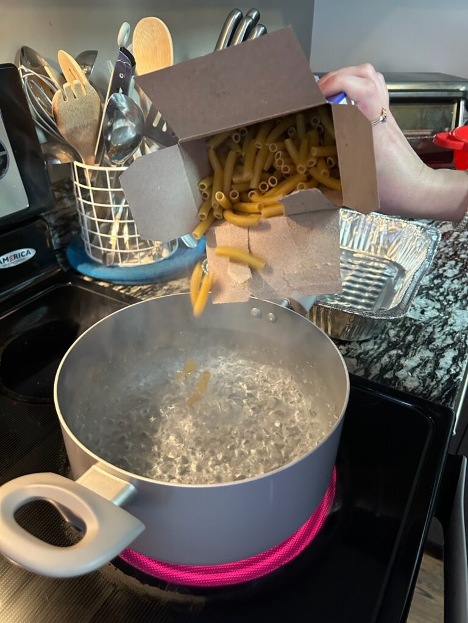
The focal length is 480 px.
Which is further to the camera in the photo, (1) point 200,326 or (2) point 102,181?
(2) point 102,181

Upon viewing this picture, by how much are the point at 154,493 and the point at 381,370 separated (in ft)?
1.10

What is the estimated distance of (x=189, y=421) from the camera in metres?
0.48

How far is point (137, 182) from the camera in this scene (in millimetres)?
365

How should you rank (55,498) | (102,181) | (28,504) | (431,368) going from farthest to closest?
1. (102,181)
2. (431,368)
3. (28,504)
4. (55,498)

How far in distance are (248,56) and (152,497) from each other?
284 mm

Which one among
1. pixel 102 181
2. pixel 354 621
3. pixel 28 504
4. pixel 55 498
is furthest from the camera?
pixel 102 181

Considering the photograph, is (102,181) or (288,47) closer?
(288,47)

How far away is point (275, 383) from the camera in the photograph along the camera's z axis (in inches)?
20.8

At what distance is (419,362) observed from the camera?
55cm

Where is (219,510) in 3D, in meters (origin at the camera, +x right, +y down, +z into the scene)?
(-0.01, 0.13, 0.30)

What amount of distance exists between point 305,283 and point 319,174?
9 cm

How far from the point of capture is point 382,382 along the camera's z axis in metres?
0.53

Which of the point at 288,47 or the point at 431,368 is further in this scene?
the point at 431,368

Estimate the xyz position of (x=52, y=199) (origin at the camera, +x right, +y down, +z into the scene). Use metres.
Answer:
(-0.24, -0.15, 0.64)

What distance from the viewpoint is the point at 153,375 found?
0.55 m

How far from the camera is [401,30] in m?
1.19

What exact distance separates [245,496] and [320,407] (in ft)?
0.67

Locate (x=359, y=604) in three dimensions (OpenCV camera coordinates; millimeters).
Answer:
(91, 214, 350)

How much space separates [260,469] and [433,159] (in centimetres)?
85

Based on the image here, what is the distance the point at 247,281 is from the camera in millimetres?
410

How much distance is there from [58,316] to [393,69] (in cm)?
108

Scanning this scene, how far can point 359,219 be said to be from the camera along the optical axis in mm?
804
